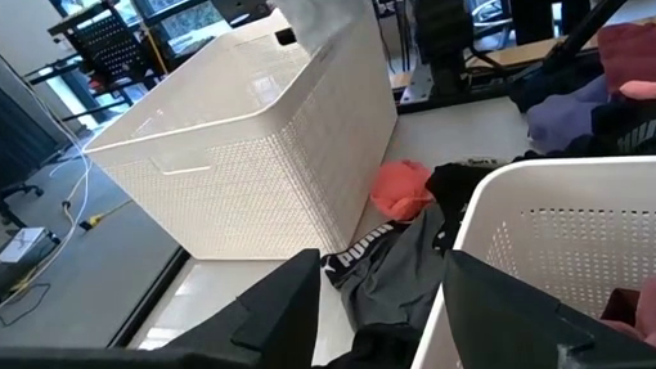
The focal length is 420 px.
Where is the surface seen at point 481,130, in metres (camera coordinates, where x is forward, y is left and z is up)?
(0.618, -0.229, 0.080)

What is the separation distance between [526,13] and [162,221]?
2.635 ft

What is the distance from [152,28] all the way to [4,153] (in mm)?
2868

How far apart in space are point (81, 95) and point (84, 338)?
116.97 inches

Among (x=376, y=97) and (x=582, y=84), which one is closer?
(x=582, y=84)

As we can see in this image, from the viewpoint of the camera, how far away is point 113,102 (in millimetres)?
4151

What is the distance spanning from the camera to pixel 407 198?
1.627ft

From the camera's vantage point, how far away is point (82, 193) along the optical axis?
355.8 centimetres

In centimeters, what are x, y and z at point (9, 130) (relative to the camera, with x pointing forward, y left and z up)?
(409.5, 312.9, 52.9)

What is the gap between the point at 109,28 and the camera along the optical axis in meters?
2.258

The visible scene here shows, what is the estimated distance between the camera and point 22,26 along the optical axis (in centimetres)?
372.8

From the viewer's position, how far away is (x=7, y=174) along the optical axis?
402.2 cm

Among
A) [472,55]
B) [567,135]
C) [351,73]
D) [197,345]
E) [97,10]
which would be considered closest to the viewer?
[197,345]

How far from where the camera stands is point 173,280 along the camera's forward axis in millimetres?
618

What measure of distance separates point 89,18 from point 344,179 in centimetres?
237.3

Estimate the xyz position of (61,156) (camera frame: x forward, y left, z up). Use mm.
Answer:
(4599, 2948, 310)

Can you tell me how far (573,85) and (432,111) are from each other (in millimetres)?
229

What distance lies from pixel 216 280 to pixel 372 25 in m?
0.430

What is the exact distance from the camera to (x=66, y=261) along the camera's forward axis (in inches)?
107.08

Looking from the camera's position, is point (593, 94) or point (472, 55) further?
point (472, 55)

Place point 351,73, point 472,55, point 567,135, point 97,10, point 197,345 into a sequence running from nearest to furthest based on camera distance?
point 197,345 → point 567,135 → point 351,73 → point 472,55 → point 97,10

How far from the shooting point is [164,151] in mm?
453

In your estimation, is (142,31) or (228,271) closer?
(228,271)
